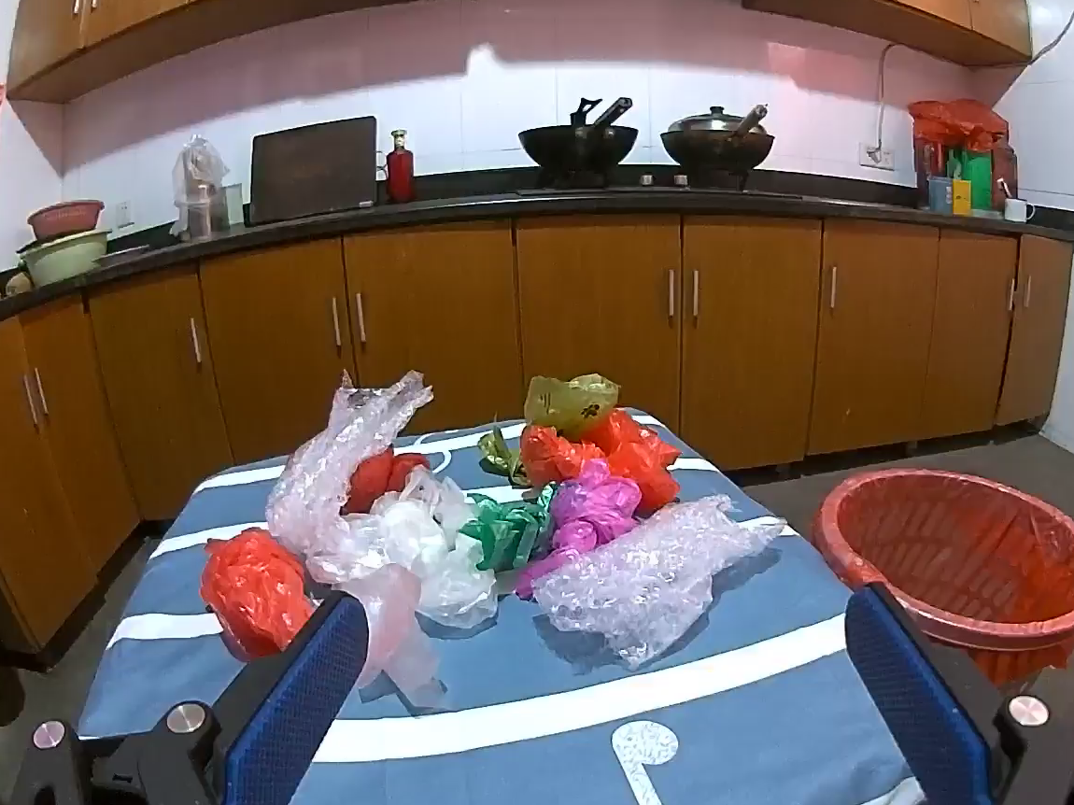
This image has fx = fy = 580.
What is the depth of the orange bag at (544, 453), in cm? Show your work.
Actual size ~ 5.9 cm
Edge pixels: (521, 459), (588, 442)
Apparent size = sqrt((588 - 521)**2 + (459 - 442)**2) = 69 px
Depth = focal length * actual size / apparent size = 580 * 5.9 / 69 = 49.6 cm
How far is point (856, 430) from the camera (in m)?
1.541
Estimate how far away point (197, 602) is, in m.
0.351
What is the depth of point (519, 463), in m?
0.535
